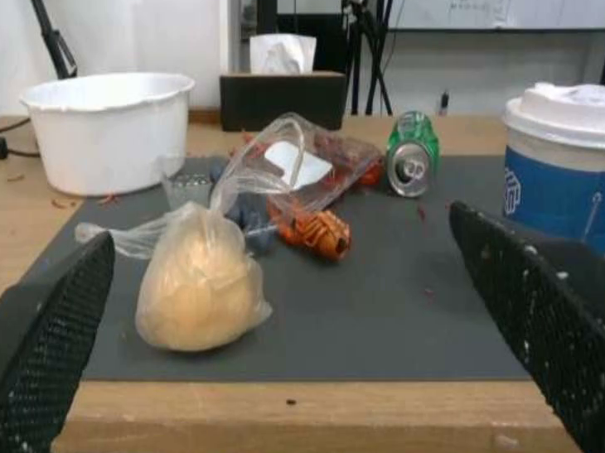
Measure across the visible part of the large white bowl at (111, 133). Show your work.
Actual size: about 18.6 cm
Endpoints: (37, 142), (187, 125)
Size in the image = sqrt((187 - 37)^2 + (142 - 125)^2) = 151 px
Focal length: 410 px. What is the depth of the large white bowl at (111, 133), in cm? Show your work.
Depth = focal length * actual size / size in the image = 410 * 18.6 / 151 = 50.5 cm
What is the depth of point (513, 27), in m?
2.443
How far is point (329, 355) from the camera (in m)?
0.281
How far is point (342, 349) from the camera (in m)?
0.285
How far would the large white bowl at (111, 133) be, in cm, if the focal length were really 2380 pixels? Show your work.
Depth = focal length * actual size / size in the image = 2380 * 18.6 / 151 = 293.2 cm
